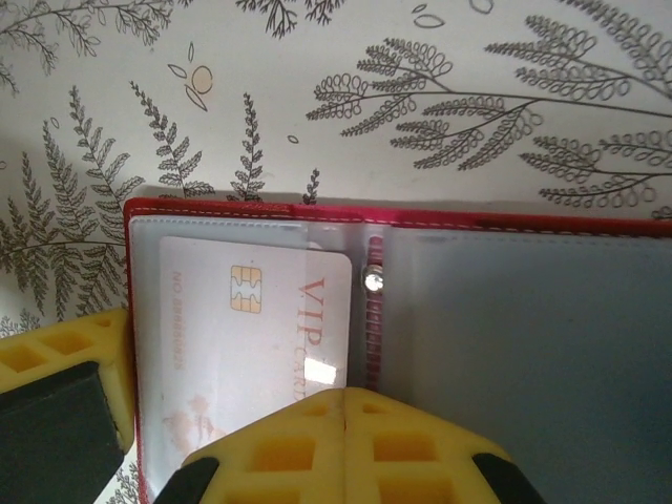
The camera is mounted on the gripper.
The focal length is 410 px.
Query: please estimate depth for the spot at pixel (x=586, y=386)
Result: Roughly 7.8 cm.
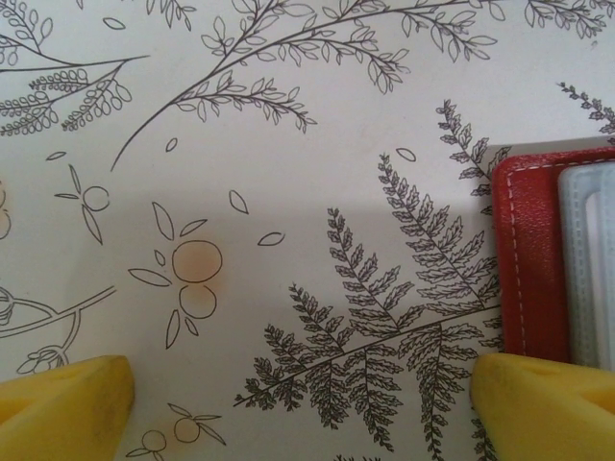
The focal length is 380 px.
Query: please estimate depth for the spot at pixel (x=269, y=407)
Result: Roughly 9.4 cm.
